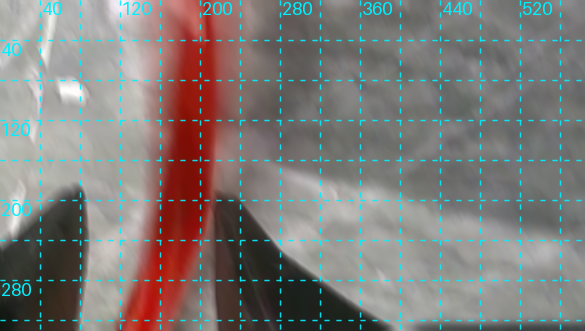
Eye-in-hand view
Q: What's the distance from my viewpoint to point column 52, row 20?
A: about 15.7 cm
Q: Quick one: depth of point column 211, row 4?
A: about 14.7 cm
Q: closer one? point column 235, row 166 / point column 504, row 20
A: point column 504, row 20
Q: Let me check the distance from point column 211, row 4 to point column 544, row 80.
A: about 6.7 cm
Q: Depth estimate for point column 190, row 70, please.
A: about 15.5 cm
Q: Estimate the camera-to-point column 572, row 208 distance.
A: about 15.6 cm
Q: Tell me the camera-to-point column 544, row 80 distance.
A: about 14.2 cm
